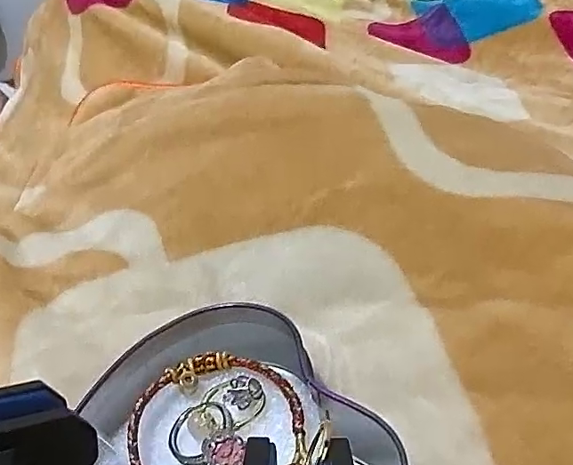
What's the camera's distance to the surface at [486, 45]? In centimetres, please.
55.3 cm
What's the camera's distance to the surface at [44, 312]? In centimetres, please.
22.6 cm
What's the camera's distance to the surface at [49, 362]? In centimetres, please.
20.2 cm
